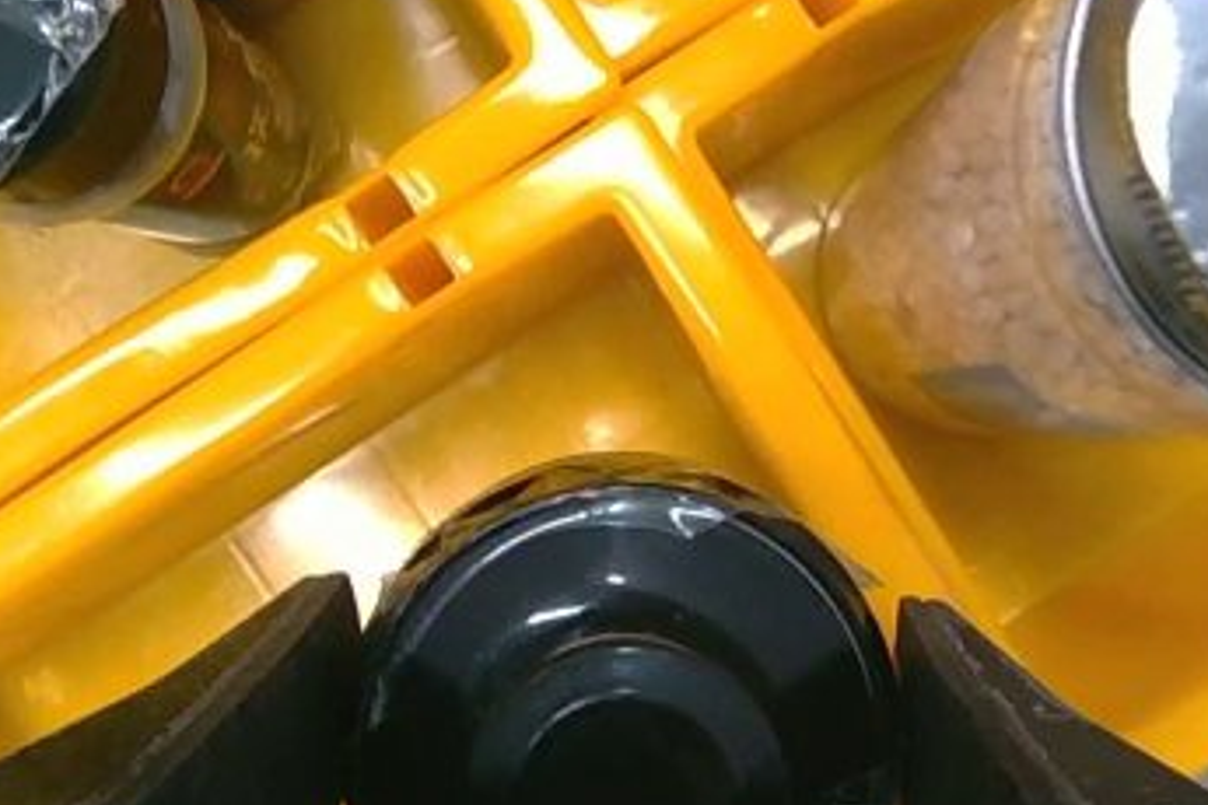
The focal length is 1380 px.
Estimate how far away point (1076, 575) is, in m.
0.260
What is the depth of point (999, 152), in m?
0.144
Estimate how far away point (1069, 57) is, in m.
0.119
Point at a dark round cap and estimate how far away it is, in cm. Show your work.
Location: (621, 792)
Endpoints: (355, 745), (894, 745)
Size in the image = 894 - 355 = 539 px
Physical size: about 5.2 cm
Depth = focal length * physical size / size in the image = 1380 * 5.2 / 539 = 13.3 cm
